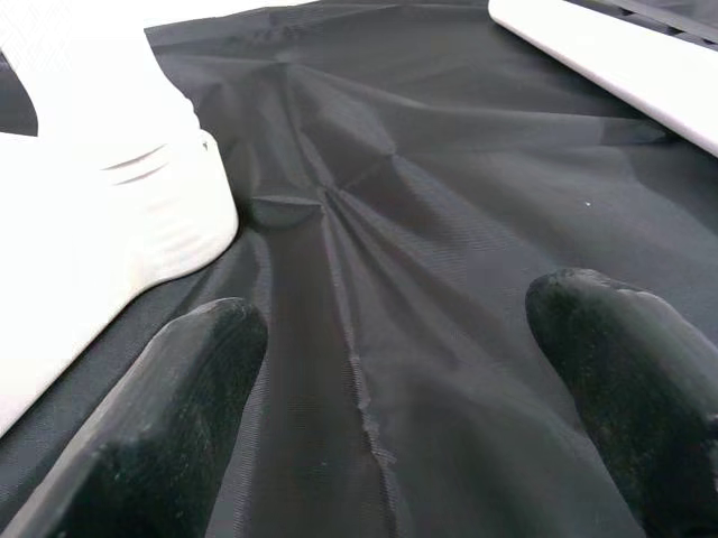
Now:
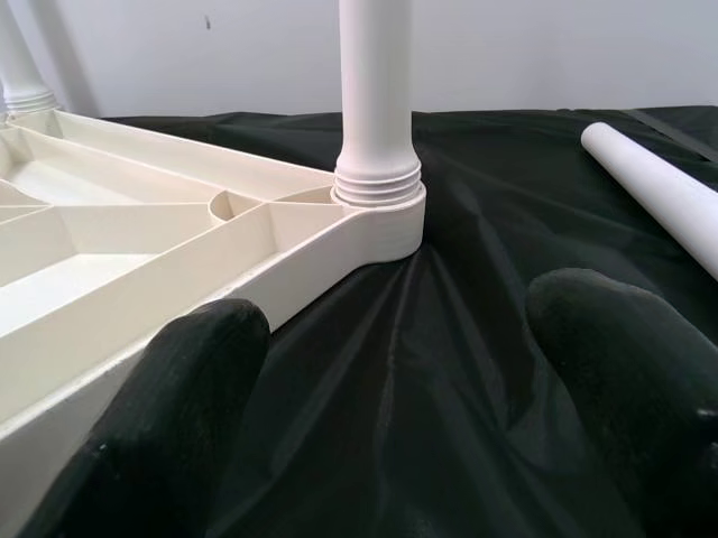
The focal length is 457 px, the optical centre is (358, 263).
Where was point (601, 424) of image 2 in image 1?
on the gripper
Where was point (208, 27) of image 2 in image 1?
out of view
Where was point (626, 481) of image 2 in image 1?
on the gripper
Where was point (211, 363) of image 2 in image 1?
on the gripper
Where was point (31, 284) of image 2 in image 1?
out of view
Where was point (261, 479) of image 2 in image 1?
out of view
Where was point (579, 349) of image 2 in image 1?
on the gripper
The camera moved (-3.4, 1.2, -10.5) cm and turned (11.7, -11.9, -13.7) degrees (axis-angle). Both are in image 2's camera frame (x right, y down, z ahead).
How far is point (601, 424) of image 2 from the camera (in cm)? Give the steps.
Same point in image 1: it moves with the camera, so can't triangulate
Estimated depth ≈ 7.5 cm
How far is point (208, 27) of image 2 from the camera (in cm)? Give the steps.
Same point in image 1: out of view, so can't triangulate
Estimated depth ≈ 52.9 cm
